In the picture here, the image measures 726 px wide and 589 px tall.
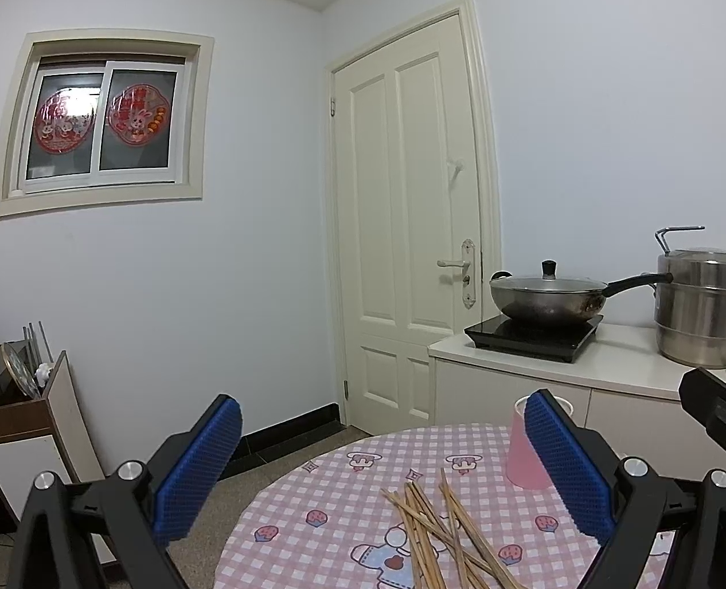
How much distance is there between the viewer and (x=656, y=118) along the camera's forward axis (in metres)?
0.682

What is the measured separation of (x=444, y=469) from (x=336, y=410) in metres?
1.629

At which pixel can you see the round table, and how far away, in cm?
[290, 572], 27.8 cm

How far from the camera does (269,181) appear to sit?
1662mm

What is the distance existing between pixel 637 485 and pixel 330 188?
1.876 m

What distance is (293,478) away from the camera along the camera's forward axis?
0.452 meters

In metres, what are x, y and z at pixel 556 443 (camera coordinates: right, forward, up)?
(0.055, 0.084, -0.043)

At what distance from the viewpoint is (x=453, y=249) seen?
1316mm

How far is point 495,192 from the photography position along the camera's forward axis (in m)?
1.143

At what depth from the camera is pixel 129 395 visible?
1.257 metres

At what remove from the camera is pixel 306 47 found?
66.69 inches

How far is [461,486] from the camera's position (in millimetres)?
411

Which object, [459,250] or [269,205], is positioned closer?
[459,250]

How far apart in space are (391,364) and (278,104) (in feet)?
4.747

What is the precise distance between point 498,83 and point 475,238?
0.596 metres

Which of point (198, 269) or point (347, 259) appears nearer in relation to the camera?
point (198, 269)

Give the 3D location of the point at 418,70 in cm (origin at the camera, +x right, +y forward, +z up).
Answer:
(22.6, 130.5, 97.1)
